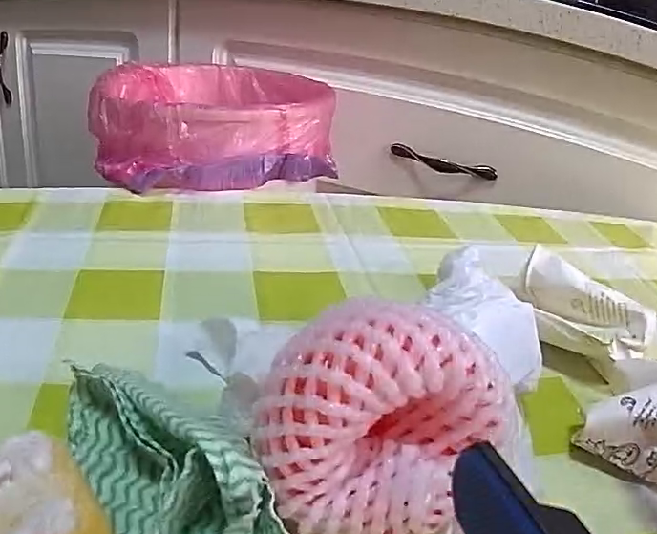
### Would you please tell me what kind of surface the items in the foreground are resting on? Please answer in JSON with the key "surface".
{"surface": "table covered with a checkered tablecloth"}

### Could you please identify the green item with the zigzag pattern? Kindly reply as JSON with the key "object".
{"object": "cloth"}

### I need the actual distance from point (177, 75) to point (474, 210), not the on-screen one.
36.7 cm

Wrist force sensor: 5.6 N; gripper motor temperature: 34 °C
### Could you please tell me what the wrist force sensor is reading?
The wrist force sensor is reading 5.6 N.

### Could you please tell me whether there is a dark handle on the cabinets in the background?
Yes, there is.

